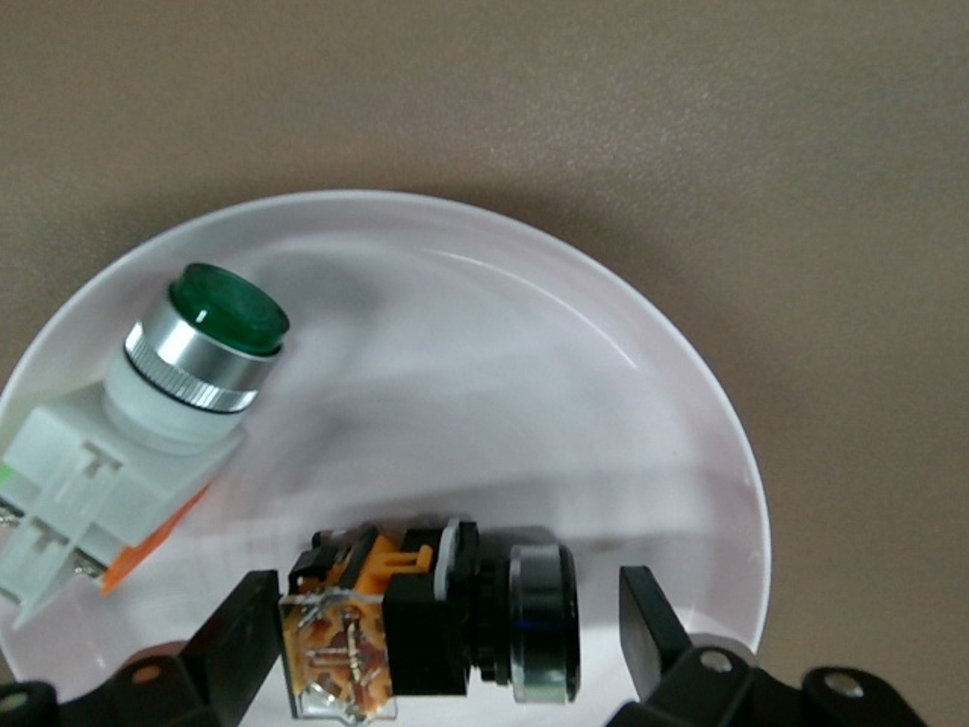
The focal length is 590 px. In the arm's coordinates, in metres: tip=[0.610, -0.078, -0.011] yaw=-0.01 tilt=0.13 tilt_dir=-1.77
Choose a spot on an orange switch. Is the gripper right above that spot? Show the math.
Orange switch: at (432, 615)
Where the gripper would land: (449, 579)
Offset right in the image: about -0.001 m
Offset up in the image: about 0.015 m (measured parallel to the ground, though from here the point appears below the landing spot)
Image right, in the arm's axes = (cos(yaw), sin(yaw)) = (cos(-0.01), sin(-0.01)) = (1.000, -0.010)
Image up, in the arm's axes = (-sin(yaw), cos(yaw)) = (0.010, 1.000)
Move = offset right * image right + offset up * image up = -0.001 * (1.000, -0.010) + 0.015 * (0.010, 1.000) = (-0.001, 0.015) m
Target = tip + move = (0.610, -0.078) + (-0.001, 0.015) = (0.609, -0.063) m
Length of the move = sqrt((-0.001)^2 + 0.015^2) = 0.015 m
Lined up (within 0.02 m)? 0.015 < 0.02, so yes
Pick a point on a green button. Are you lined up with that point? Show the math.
Green button: at (159, 417)
Where the gripper would land: (449, 579)
Offset right in the image: about -0.053 m
Offset up in the image: about 0.061 m
Image right, in the arm's axes = (cos(yaw), sin(yaw)) = (cos(-0.01), sin(-0.01)) = (1.000, -0.010)
Image up, in the arm's axes = (-sin(yaw), cos(yaw)) = (0.010, 1.000)
Move = offset right * image right + offset up * image up = -0.053 * (1.000, -0.010) + 0.061 * (0.010, 1.000) = (-0.052, 0.062) m
Target = tip + move = (0.610, -0.078) + (-0.052, 0.062) = (0.558, -0.016) m
Length of the move = sqrt((-0.052)^2 + 0.062^2) = 0.081 m
Lined up (within 0.02 m)? 0.081 >= 0.02, so no
